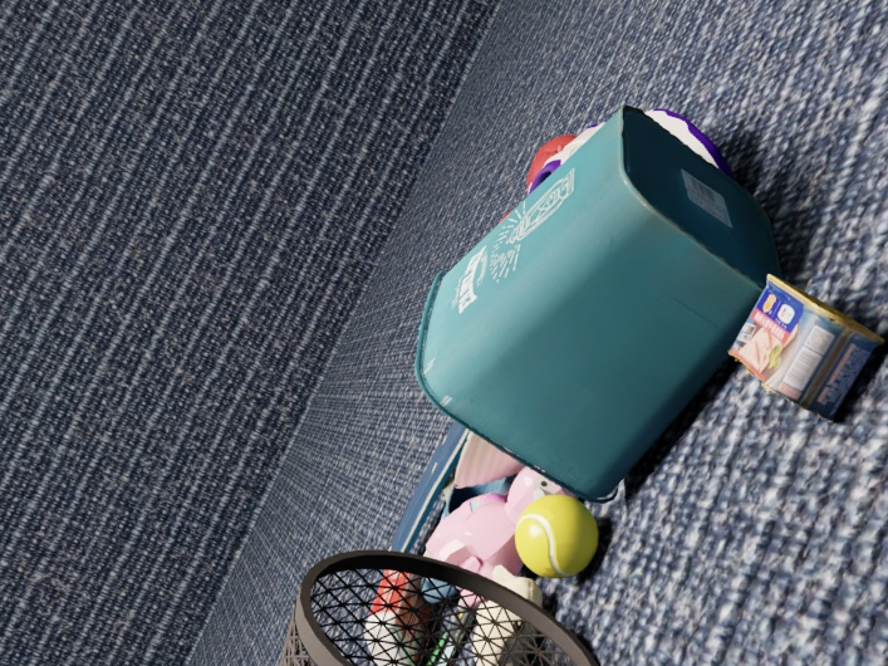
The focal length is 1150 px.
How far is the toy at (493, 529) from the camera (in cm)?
101.5
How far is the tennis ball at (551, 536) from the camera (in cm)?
90.2
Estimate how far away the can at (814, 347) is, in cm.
69.7
